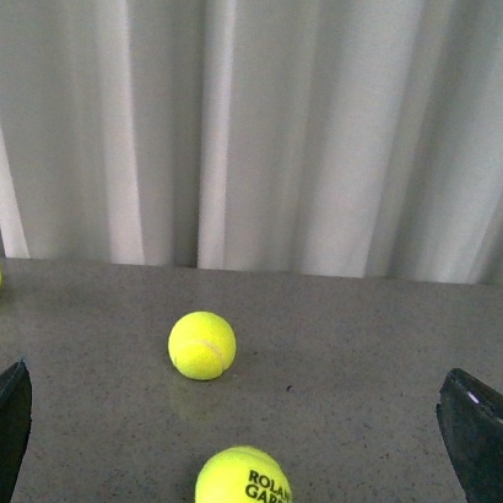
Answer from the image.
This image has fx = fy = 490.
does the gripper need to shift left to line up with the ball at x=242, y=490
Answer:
no
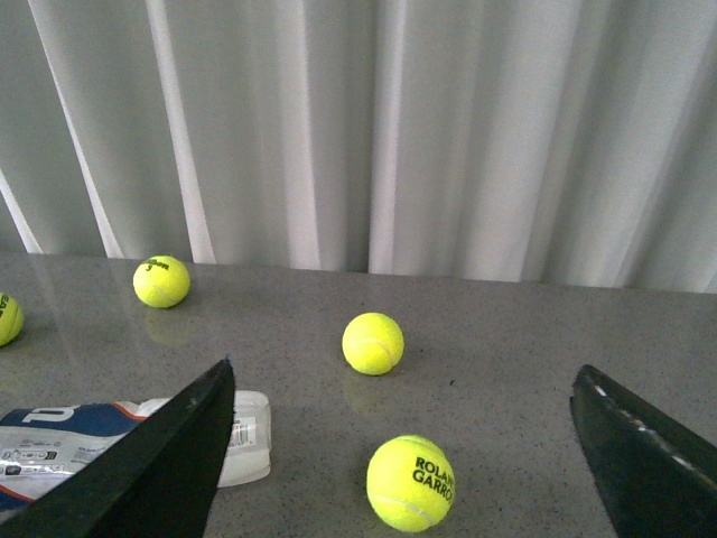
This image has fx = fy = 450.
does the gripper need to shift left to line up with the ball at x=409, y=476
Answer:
no
